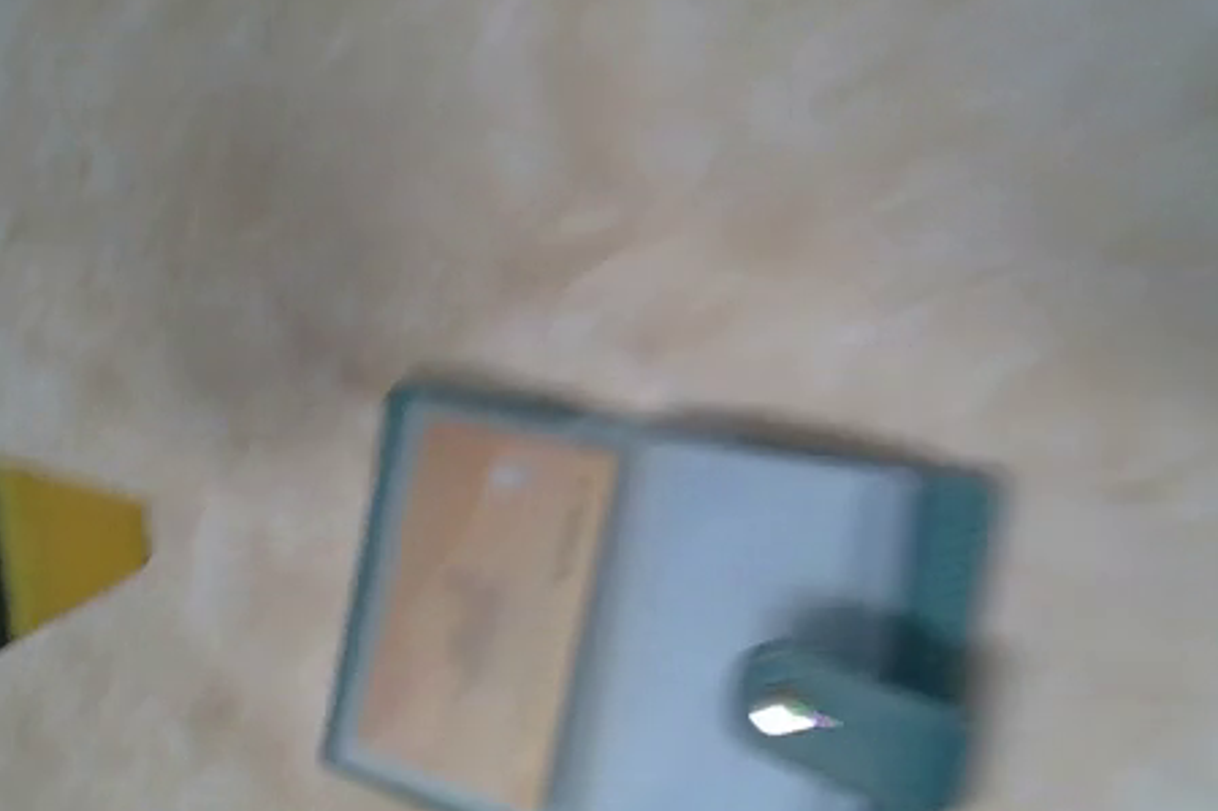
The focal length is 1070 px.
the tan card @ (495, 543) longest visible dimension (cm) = 9
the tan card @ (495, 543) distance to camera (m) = 0.26
